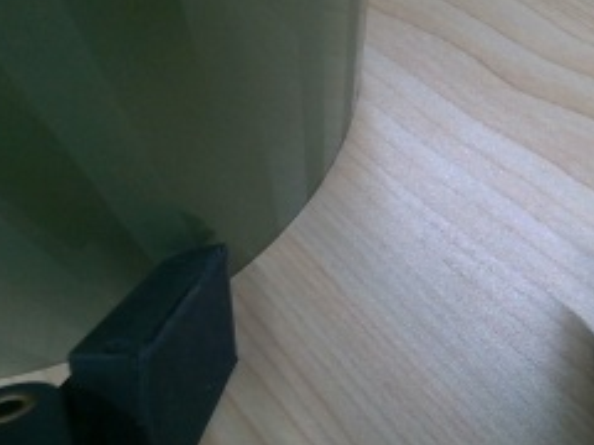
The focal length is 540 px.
Question: What is the Euclidean distance between the point at (124, 248) and the point at (481, 196) in cm? Format: JSON
Answer: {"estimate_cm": 7.7}

Question: depth from camera for the point at (189, 372)
(in cm) Format: JSON
Answer: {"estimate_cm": 7.4}

Question: In the actual world, the point at (189, 372) is how far from the point at (75, 122) in cm? Format: JSON
Answer: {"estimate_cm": 3.5}

Question: What distance is there between the point at (55, 23) and the point at (298, 352) in cm? Format: JSON
Answer: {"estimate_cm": 7.0}

Question: the point at (481, 196) further from lens than the point at (75, 122)
Format: JSON
Answer: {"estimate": true}

Question: Quick one: depth of the point at (55, 23) in cm? Format: JSON
Answer: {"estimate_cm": 6.0}

Question: Judge whether the point at (189, 223) lies more than 20 cm away from the camera. Format: JSON
Answer: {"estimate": false}

Question: In this picture, how far from the camera is the point at (124, 248) in cm? Format: JSON
Answer: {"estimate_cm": 8.1}

